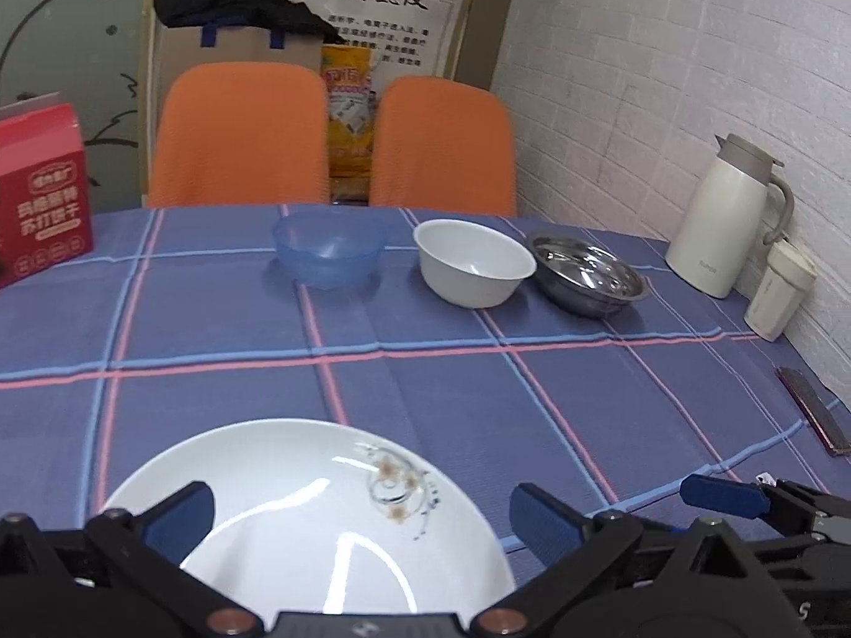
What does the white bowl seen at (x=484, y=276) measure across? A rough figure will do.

approximately 9 cm

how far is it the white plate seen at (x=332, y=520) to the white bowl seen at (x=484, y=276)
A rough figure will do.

approximately 24 cm

